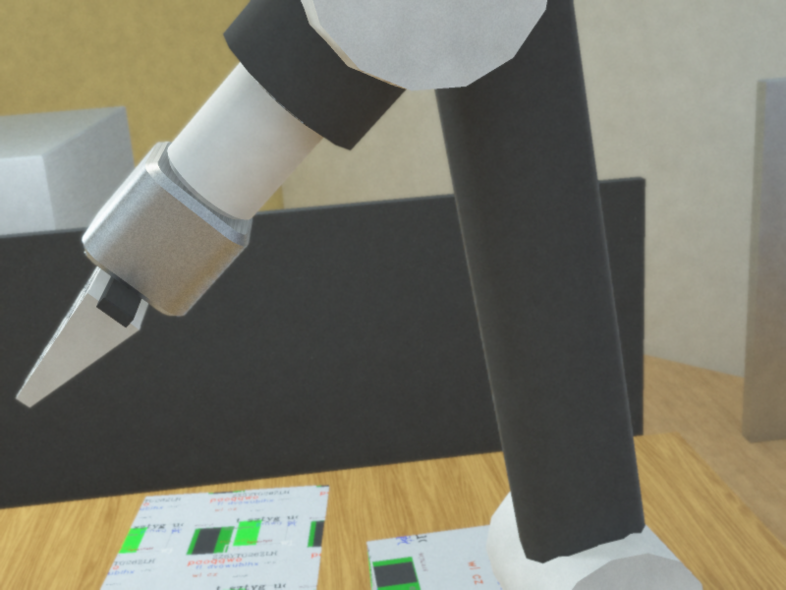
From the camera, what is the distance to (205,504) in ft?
3.430

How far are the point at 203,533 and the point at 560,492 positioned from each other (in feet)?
1.914

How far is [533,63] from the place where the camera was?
429 mm

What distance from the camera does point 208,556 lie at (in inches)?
37.25

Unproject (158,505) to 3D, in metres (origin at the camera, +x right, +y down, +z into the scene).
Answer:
(-0.262, 0.236, 1.051)

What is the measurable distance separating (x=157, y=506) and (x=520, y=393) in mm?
674

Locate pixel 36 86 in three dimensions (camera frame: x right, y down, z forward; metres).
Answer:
(-1.530, -0.897, 4.034)

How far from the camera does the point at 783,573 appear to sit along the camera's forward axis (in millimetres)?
852

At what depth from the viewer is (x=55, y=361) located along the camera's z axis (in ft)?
1.394

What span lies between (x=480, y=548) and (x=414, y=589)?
81mm

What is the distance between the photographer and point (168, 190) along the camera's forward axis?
1.286 feet

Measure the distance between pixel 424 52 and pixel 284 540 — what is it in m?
0.714

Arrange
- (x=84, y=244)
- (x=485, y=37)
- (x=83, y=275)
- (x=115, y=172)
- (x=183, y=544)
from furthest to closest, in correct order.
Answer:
1. (x=115, y=172)
2. (x=83, y=275)
3. (x=183, y=544)
4. (x=84, y=244)
5. (x=485, y=37)

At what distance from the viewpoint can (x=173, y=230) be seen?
39.9cm

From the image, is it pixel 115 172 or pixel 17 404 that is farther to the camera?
pixel 115 172

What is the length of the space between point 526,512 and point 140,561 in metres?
0.553

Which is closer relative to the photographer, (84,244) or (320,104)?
(320,104)

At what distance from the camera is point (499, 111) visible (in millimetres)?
436

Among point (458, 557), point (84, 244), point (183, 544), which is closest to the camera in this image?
point (84, 244)

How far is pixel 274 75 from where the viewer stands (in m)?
0.370

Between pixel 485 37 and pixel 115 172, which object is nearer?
pixel 485 37

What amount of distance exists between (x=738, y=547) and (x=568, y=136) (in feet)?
1.979

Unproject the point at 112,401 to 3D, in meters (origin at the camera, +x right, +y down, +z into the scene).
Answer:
(-0.358, 0.136, 1.198)
